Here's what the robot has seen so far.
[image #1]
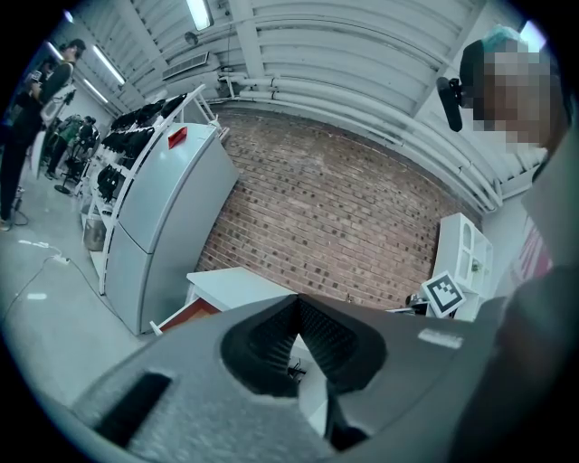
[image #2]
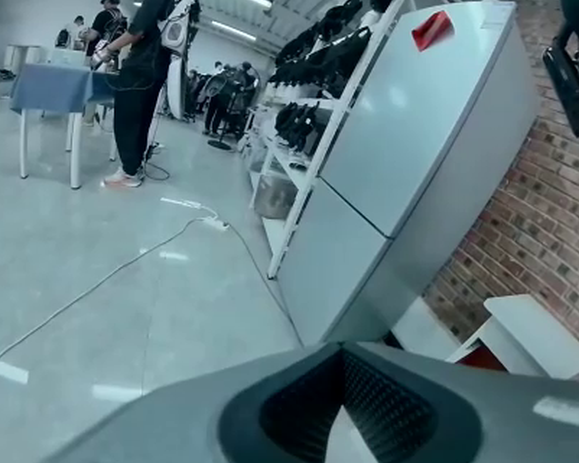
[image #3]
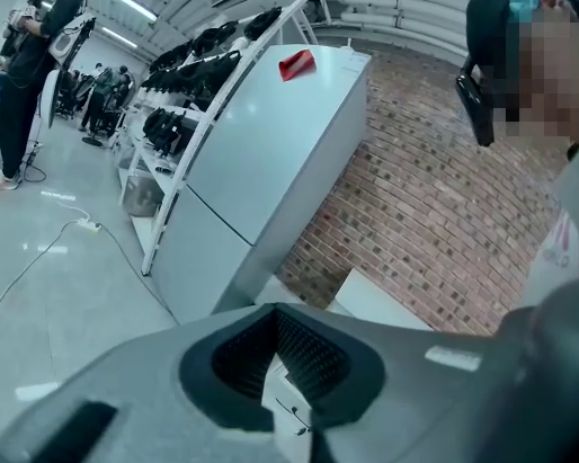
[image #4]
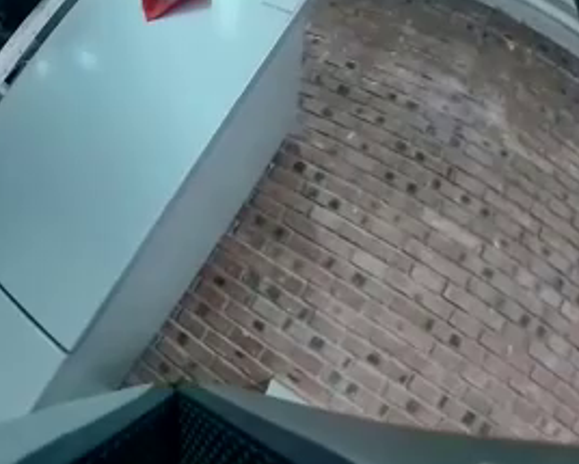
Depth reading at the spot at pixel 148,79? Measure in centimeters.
roughly 52.8 cm

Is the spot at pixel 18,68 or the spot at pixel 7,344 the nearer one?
the spot at pixel 7,344

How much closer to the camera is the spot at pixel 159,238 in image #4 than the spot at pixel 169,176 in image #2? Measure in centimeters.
144.1 cm

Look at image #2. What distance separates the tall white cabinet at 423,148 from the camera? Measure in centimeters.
roughly 51.6 cm

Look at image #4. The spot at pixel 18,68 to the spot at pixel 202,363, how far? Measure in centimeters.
roughly 102.3 cm

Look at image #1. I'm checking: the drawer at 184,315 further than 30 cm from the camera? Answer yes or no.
yes

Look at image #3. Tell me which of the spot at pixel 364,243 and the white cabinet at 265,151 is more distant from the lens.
the spot at pixel 364,243

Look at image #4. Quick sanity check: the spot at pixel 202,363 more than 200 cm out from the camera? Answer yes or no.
no

